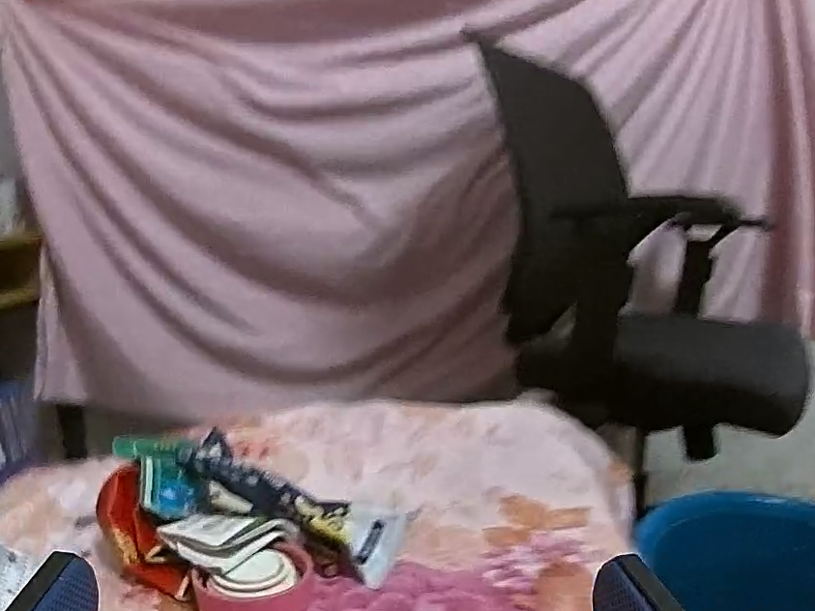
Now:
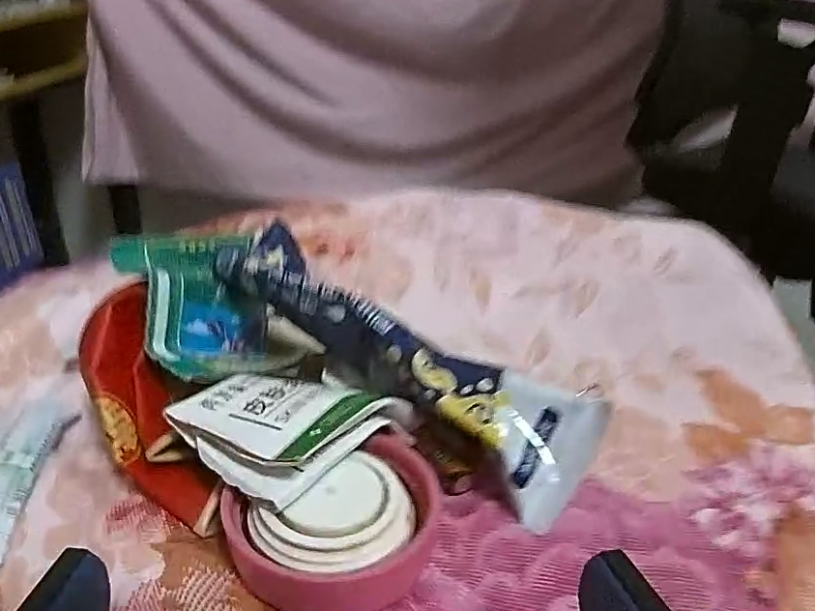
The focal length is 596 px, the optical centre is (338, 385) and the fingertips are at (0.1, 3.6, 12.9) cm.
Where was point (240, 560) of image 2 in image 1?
[202, 604]
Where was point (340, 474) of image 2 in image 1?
[256, 557]
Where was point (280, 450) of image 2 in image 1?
[222, 542]
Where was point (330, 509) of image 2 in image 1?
[251, 572]
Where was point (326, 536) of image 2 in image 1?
[249, 584]
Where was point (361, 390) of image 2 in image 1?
[267, 519]
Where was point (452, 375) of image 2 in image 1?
[321, 508]
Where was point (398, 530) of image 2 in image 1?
[289, 581]
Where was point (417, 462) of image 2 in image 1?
[299, 551]
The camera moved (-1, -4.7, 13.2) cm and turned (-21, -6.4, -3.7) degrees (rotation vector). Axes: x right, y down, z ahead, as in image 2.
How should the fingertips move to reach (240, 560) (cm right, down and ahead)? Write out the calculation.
Match in image 1: (202, 604)
Lens distortion: too large to triangulate
Depth ≈ 14.5 cm
Right of the camera ≈ -2.5 cm
Down from the camera ≈ 4.4 cm
From the fingertips = (right, down, depth) - fingertips = (-2.5, 4.4, 14.5) - (0.1, 3.6, 12.9) = (-2.6, 0.8, 1.6) cm
Between the fingers? maybe
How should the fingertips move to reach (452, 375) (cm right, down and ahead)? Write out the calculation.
Match in image 1: (321, 508)
Lens distortion: small
Corrected for the turn = (321, 508) rotated by (21, 6.4, 3.7) degrees = (388, 288)
Shift in y = 288 - 375 = -87 px
Pixels from centre = 288 - 385 = -97 px
Depth = (focal length · move down - pixels from centre · move ahead) / shift = (596 · (-4.7) - (-97) · 13.2) / (-87) = (-2801.2 - (-1280.4)) / (-87) = -1520.8 / (-87) = 17.5 cm
Right of the camera = (x - centre x) · depth / focal length = (452 - 338) · 17.5 / 596 = 3.3 cm
Down from the camera = (y - centre y) · depth / focal length = (375 - 385) · 17.5 / 596 = -0.3 cm
From the fingertips = (right, down, depth) - fingertips = (3.3, -0.3, 17.5) - (0.1, 3.6, 12.9) = (3.2, -3.9, 4.6) cm
Between the fingers? no
